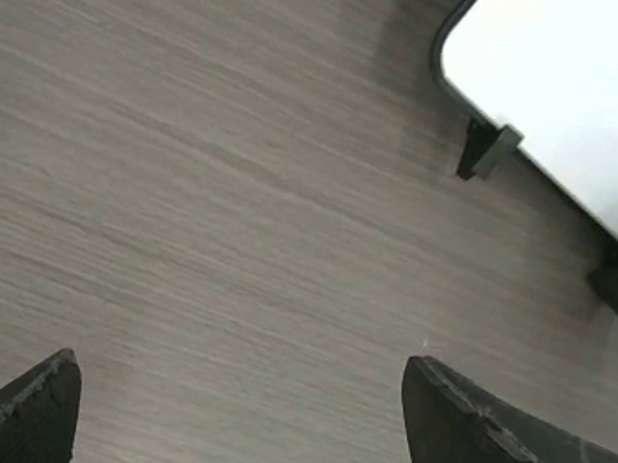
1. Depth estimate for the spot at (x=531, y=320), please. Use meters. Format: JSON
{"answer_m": 0.448}
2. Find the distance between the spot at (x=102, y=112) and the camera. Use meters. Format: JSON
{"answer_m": 0.363}
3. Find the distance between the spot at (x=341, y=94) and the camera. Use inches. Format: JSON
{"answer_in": 16.7}
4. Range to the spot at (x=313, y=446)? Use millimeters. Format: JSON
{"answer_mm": 375}
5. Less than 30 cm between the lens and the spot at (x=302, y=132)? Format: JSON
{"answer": false}
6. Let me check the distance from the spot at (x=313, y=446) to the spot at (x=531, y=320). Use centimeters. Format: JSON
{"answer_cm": 16.8}
